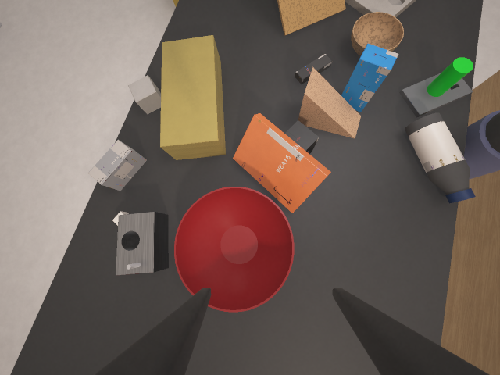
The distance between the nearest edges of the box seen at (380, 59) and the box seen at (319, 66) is 5.5 cm.
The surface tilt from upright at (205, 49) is 90°.
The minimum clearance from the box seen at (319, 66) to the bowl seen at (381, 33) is 4.1 cm.
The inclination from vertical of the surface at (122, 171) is 0°.
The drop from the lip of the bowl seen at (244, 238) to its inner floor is 6.2 cm.
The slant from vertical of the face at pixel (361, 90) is 0°.
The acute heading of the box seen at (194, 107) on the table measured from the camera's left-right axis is 86°.
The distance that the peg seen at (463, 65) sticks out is 5.7 cm.
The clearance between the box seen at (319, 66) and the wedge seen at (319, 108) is 3.7 cm.
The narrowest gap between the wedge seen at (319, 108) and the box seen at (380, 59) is 0.7 cm.
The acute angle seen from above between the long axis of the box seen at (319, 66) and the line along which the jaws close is 32°.
